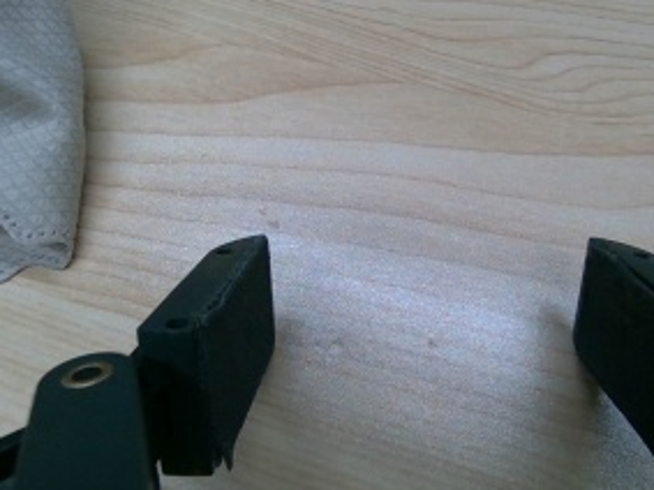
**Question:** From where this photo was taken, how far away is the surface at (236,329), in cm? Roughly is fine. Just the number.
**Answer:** 7

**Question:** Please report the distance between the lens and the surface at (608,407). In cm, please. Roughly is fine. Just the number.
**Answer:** 9

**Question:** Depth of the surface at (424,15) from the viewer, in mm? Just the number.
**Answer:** 155

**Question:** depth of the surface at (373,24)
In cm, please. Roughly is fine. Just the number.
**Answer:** 15

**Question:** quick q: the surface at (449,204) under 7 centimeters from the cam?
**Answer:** No

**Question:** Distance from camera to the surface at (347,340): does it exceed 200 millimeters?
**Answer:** No

